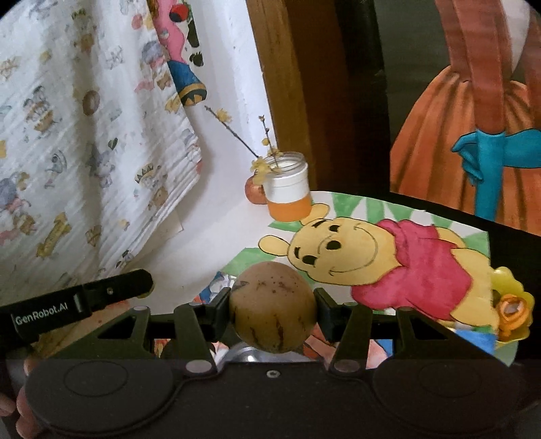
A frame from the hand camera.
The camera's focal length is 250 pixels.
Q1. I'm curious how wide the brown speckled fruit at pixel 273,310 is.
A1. About 4.2 cm.

